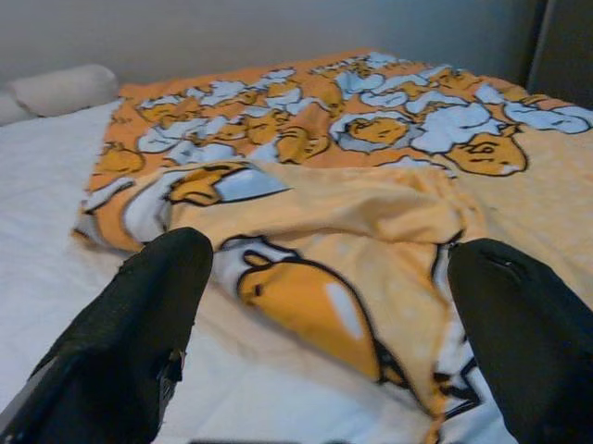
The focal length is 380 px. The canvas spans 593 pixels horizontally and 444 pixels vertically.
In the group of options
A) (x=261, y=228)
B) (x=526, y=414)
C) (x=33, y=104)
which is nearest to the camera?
(x=526, y=414)

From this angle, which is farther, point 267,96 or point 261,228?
point 267,96

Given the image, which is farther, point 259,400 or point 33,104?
point 33,104

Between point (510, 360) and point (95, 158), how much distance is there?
33.52 inches

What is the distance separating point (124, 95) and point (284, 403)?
3.601ft

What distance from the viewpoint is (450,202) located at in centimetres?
36.9

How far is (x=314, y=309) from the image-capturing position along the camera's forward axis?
12.03 inches

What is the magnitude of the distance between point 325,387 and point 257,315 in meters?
0.099

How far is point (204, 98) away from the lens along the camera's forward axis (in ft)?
3.330

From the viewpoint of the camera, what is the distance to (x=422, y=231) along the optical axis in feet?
1.130

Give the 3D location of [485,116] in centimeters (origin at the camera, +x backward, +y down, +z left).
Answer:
(-68.7, -19.4, -33.8)

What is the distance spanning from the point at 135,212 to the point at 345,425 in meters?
0.312

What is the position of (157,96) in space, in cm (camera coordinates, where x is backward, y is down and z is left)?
(-107.2, -35.8, 40.7)

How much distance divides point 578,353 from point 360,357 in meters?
0.247

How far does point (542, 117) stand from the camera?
2.148ft

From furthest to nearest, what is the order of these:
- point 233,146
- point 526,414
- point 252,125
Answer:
point 252,125, point 233,146, point 526,414

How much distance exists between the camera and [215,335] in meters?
0.360

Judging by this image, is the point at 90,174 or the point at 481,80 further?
the point at 481,80

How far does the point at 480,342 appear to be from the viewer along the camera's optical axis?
85 mm

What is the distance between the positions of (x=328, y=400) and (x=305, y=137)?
1.593ft

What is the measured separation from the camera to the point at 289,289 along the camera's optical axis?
0.319 metres

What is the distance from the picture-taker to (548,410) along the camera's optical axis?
0.065 meters

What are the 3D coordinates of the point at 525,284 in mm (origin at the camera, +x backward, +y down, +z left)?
(-72, 12, -43)
